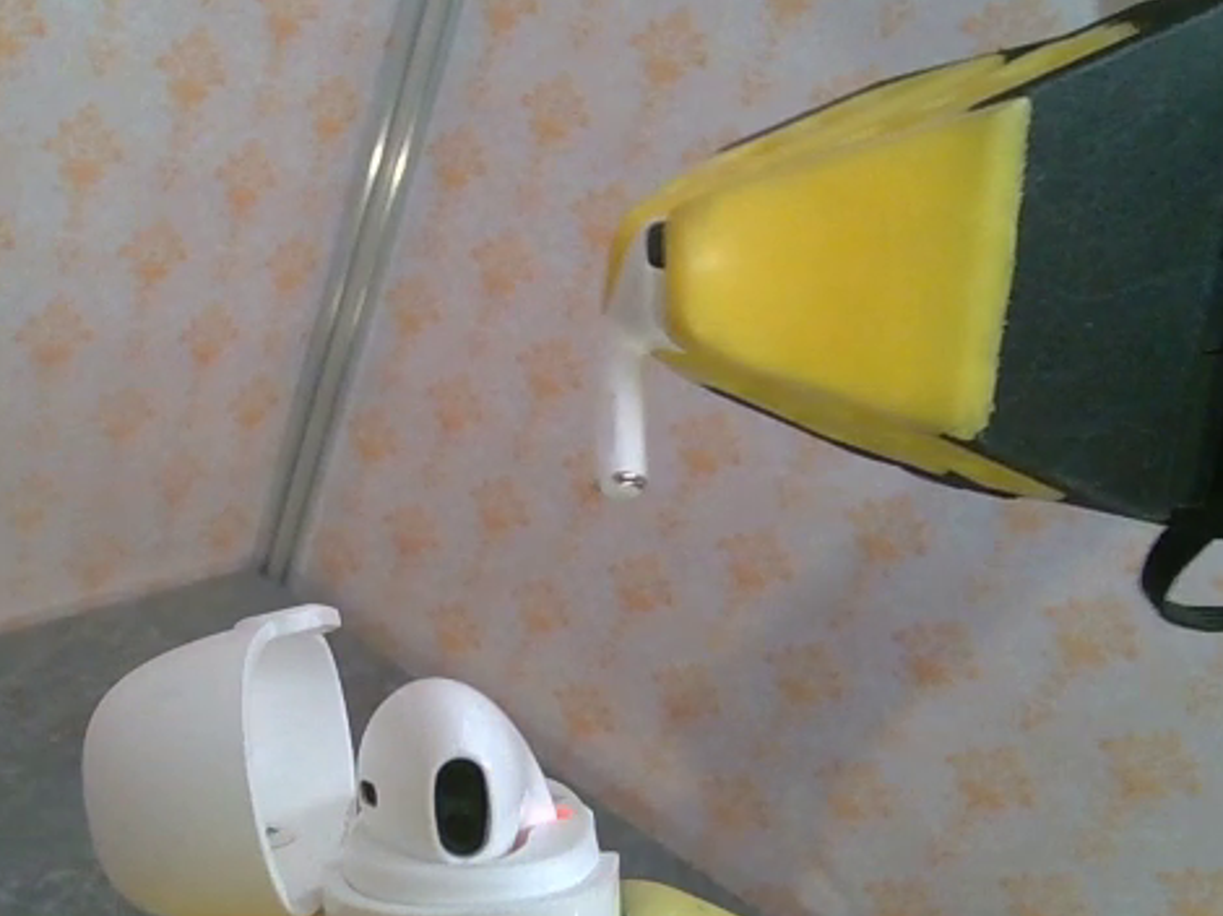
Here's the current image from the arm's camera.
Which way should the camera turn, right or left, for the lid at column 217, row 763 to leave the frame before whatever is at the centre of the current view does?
Right
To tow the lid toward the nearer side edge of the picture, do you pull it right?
No
